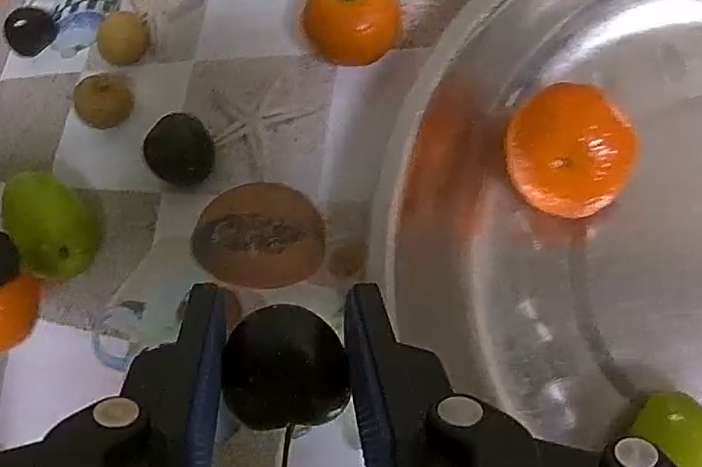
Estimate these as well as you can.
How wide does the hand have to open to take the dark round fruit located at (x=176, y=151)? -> It's about 28 mm across.
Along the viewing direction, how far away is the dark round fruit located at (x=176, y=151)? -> 218 mm from the camera.
